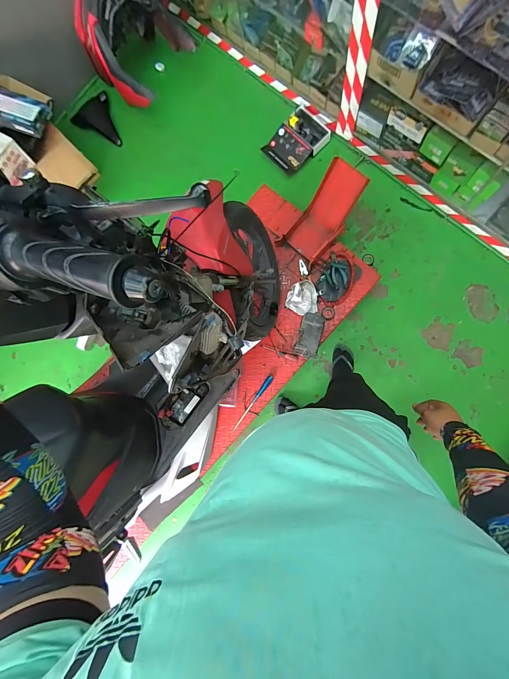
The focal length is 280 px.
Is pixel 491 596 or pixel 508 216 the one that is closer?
pixel 491 596

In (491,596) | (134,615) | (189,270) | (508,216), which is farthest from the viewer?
(508,216)

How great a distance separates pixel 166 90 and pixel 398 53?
1.247m

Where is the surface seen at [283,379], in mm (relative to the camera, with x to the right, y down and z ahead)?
(137, 187, 1235)

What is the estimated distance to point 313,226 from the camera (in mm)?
1304

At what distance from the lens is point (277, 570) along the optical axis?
0.170m

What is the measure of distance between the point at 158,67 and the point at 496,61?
5.801 feet

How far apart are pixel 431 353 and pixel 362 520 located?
52.29 inches

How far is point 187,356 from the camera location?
56.0 centimetres

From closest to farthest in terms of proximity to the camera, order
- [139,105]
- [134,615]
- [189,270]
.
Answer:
[134,615]
[189,270]
[139,105]

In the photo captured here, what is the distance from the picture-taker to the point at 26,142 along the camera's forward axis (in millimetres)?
1471

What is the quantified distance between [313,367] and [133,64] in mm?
1964

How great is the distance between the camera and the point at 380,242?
1.412 metres

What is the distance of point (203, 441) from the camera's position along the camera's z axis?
4.008 feet

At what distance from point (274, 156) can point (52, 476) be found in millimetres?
1697

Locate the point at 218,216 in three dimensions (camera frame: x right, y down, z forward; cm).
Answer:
(-8.6, -31.2, 76.9)

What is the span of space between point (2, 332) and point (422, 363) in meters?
1.424

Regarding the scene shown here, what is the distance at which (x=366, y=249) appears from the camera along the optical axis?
1.418m

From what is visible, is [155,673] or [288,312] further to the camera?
[288,312]

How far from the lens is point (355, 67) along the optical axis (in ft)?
3.957

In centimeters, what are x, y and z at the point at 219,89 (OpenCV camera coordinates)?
(-17.5, -134.0, 166.8)

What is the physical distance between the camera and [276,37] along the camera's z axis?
154.3cm
